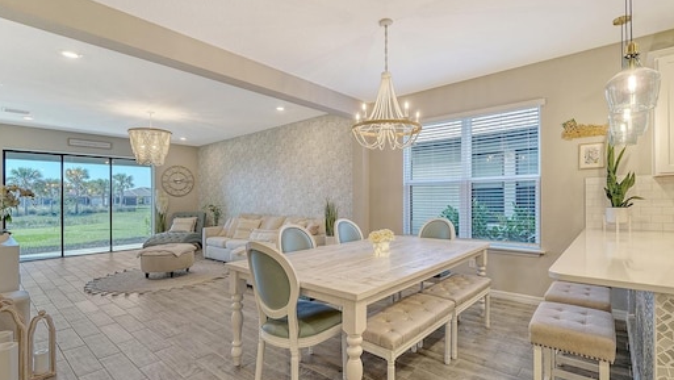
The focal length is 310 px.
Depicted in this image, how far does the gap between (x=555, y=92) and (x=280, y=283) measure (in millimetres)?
3456

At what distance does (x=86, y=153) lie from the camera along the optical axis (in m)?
7.57

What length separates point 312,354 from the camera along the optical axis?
103 inches

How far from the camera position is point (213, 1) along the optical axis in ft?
8.06

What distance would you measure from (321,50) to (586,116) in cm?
283

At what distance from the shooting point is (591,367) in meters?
2.03

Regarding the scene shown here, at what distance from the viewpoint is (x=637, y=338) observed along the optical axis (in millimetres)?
1948

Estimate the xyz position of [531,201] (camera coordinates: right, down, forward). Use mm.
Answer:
(2298, 141, 3497)

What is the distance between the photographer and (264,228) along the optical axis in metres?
6.54

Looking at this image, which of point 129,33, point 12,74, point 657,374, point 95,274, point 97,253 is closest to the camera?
point 657,374

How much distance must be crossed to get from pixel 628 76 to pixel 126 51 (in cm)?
366

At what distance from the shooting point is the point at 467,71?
369 centimetres

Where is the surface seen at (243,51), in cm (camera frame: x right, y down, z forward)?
(-92, -140, 327)

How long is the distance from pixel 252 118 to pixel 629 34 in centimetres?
551

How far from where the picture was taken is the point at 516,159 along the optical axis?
3.60 m

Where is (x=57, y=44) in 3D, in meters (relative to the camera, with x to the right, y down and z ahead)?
(-2.66, -1.40, 3.23)

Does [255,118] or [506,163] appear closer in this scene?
[506,163]

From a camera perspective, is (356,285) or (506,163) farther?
(506,163)

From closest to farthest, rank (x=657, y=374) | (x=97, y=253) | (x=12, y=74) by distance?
(x=657, y=374) < (x=12, y=74) < (x=97, y=253)

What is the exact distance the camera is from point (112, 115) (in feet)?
19.3

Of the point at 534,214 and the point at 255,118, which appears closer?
the point at 534,214

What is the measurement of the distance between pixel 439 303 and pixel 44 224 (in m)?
8.58

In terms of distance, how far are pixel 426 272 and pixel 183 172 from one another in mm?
8384
